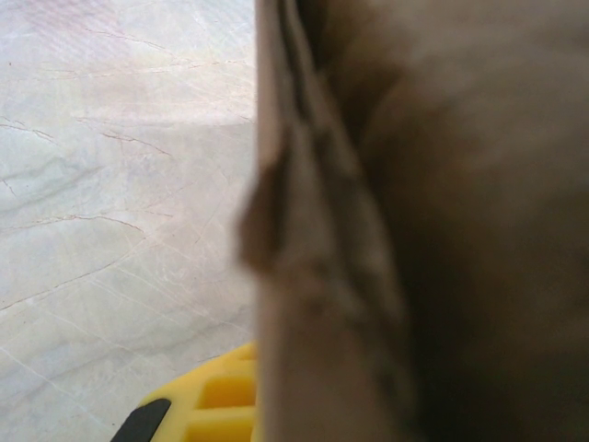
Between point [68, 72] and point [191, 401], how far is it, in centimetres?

29.2 centimetres

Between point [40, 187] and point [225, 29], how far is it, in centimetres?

18.6 centimetres

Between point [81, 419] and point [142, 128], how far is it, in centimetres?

16.9 centimetres

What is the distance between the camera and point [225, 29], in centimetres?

29.5 centimetres

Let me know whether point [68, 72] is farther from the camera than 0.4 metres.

no

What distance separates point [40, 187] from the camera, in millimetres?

211 millimetres

